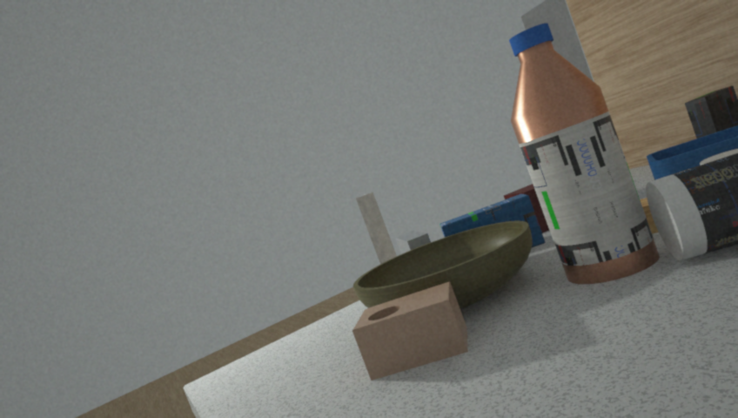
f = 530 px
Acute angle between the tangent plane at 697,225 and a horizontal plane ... 86°
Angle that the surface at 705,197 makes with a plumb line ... 27°
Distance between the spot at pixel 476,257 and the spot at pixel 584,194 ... 9.0 centimeters
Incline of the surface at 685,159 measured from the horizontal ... 89°
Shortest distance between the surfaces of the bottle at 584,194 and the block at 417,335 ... 9.0 centimeters
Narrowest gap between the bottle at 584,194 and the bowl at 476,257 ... 2.0 centimeters
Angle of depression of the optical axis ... 3°
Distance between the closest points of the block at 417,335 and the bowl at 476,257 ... 0.7 centimeters
